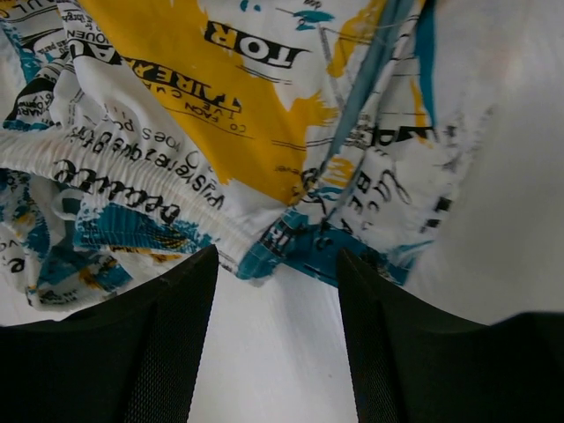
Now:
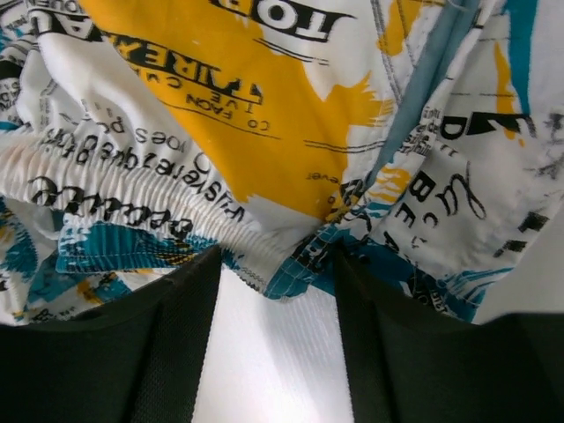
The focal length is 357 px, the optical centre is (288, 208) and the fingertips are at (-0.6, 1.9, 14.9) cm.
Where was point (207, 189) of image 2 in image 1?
[194, 180]
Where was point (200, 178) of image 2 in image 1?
[189, 171]
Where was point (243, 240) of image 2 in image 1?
[220, 226]
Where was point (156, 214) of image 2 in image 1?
[151, 198]
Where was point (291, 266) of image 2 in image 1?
[258, 249]
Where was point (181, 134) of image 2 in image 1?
[177, 135]
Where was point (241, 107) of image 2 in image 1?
[225, 114]
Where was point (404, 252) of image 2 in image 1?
[357, 234]
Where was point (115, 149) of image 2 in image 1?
[124, 143]
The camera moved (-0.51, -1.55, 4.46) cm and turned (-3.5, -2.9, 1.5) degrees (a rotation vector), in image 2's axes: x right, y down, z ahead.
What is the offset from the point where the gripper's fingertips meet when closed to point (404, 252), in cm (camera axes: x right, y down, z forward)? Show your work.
Match in image 1: (357, 234)
Lens distortion: small
With the camera's turn undone = (357, 234) rotated by (3.5, 2.9, -1.5) degrees = (376, 210)
Parallax in y = 210 - 252 = -42 px
Pixels from centre = 210 - 208 = 2 px
Depth = (focal length * move down - pixels from centre * move ahead) / parallax = (357 * (-1.55) - 2 * 4.46) / (-42) = (-553.35 - 8.92) / (-42) = -562.27 / (-42) = 13.4 cm
Right of the camera = (x - centre x) * depth / focal length = (404 - 288) * 13.4 / 357 = 4.4 cm
Down from the camera = (y - centre y) * depth / focal length = (252 - 208) * 13.4 / 357 = 1.7 cm
Offset = (right, down, depth) - fingertips = (4.4, 1.7, 13.4) - (-0.6, 1.9, 14.9) = (5.0, -0.2, -1.5) cm
Would the fingertips close on that exact spot? maybe
